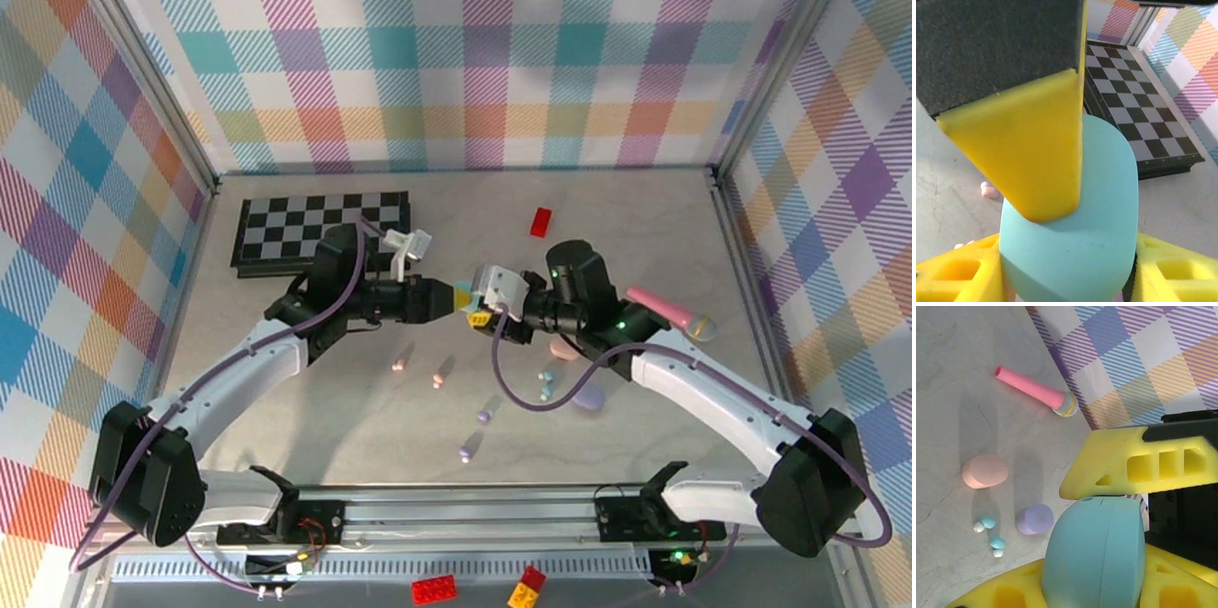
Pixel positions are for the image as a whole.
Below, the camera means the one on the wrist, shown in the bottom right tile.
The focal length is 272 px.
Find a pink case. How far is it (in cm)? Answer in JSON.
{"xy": [985, 472], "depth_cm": 34.0}
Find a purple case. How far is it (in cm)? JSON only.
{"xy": [1035, 519], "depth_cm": 38.5}
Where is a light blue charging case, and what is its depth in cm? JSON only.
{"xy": [1092, 568], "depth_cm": 6.4}
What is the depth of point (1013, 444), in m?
0.434
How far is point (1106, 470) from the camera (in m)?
0.099
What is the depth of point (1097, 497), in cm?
9.0
